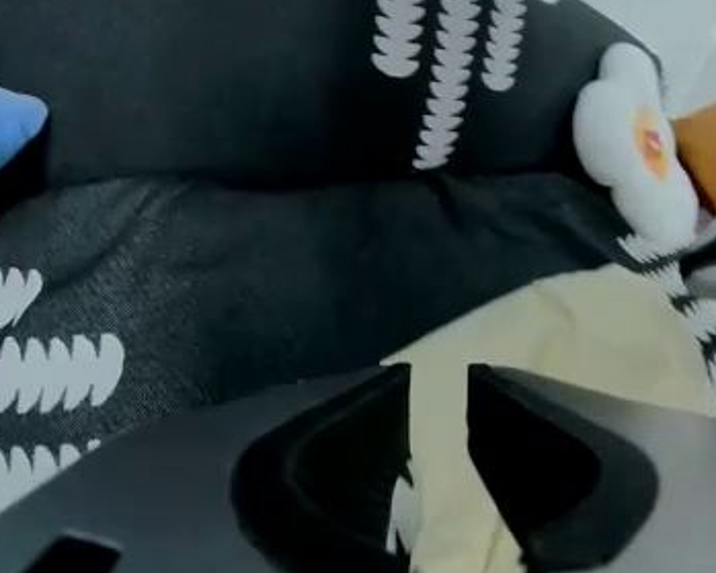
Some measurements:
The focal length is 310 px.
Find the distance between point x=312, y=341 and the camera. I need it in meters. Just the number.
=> 0.213
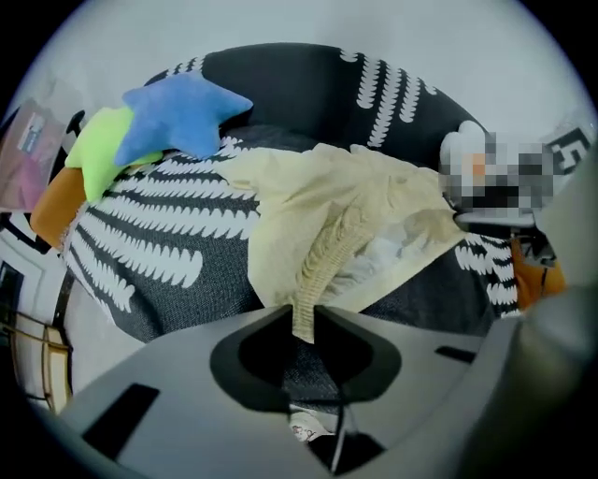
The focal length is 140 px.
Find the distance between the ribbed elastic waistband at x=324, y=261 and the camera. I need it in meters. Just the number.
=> 0.141
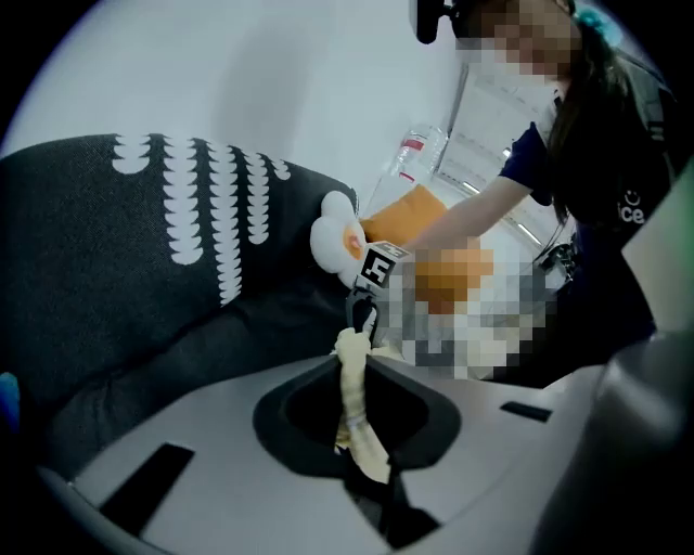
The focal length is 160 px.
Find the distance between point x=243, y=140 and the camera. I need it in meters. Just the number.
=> 0.221
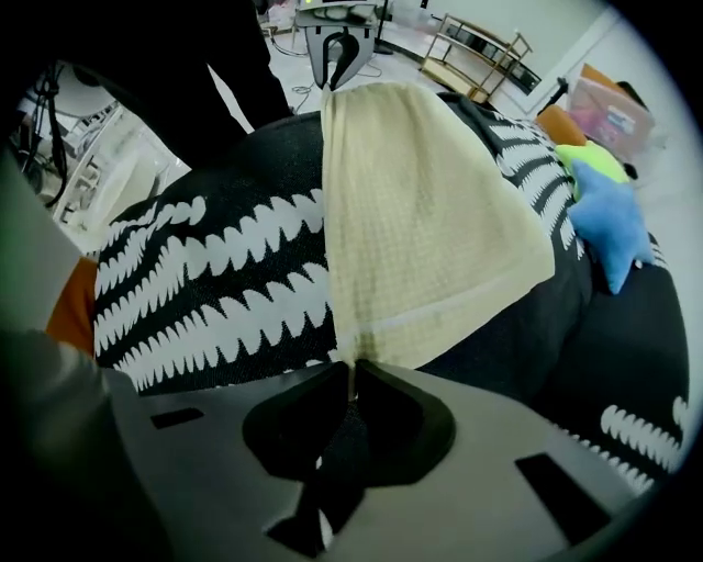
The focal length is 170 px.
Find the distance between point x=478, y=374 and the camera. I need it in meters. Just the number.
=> 0.128
